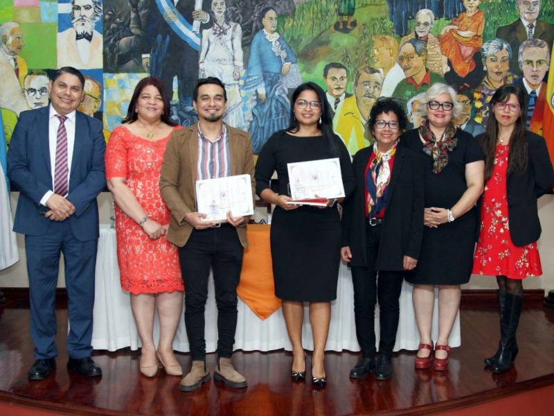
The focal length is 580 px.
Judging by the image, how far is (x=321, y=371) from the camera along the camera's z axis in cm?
331

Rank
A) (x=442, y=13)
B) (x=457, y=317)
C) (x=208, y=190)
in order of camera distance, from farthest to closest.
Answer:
1. (x=442, y=13)
2. (x=457, y=317)
3. (x=208, y=190)

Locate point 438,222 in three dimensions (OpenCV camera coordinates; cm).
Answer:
(91, 8, 331)

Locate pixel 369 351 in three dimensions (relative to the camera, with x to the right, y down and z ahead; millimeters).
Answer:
(546, 848, 3447)

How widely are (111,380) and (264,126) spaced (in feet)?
8.44

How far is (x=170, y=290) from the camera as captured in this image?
334cm

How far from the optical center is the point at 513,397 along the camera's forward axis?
3262 mm

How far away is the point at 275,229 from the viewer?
3277 millimetres

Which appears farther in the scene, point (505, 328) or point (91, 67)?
point (91, 67)

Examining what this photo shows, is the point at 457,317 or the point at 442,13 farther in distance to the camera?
the point at 442,13

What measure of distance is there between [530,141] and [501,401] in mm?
1474

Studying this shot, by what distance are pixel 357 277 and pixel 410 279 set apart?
0.36m

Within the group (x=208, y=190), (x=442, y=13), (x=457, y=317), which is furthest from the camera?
(x=442, y=13)

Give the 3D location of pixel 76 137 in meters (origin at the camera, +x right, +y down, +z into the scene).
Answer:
(-1.13, -0.40, 3.29)

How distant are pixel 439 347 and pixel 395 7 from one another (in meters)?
2.92

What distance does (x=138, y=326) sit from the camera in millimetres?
3441

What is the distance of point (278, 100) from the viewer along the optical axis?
5.07 meters

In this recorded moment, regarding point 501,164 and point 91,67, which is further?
point 91,67

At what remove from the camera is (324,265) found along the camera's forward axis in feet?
10.7

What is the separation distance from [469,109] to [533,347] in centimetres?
216

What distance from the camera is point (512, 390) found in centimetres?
327

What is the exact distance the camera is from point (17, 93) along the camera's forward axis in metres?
5.16

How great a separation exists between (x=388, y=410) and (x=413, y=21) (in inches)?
133
